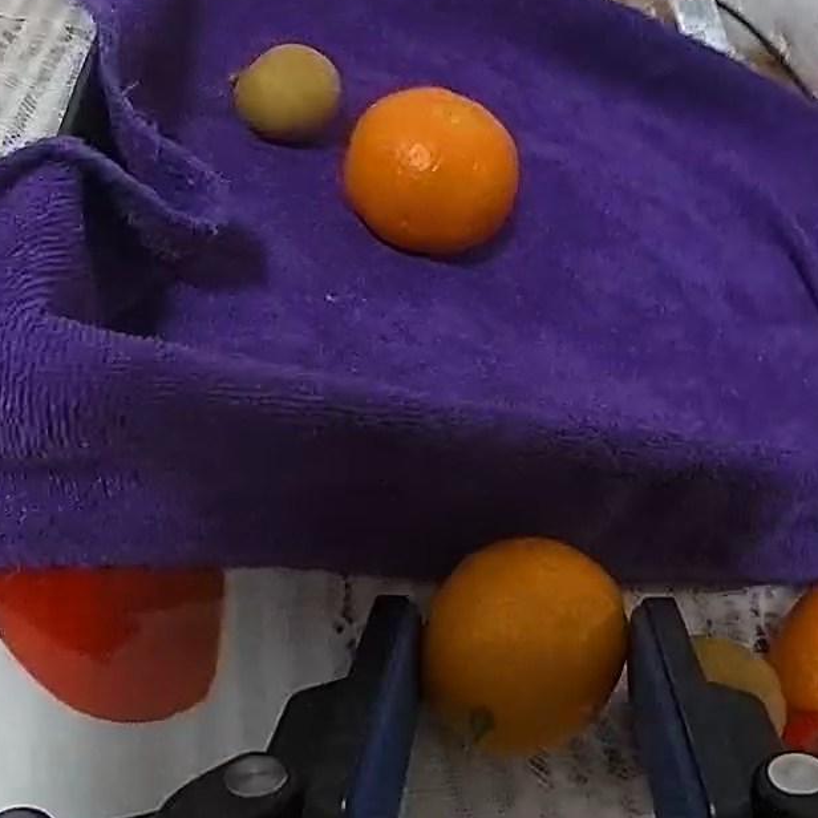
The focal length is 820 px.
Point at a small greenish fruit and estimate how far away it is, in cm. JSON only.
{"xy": [288, 93], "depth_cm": 17.3}
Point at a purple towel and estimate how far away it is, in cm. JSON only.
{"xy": [403, 356], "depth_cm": 16.3}
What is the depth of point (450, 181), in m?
0.169
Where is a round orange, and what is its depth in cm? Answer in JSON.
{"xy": [522, 615], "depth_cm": 11.0}
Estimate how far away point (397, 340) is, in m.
0.165
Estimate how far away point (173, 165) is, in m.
0.133
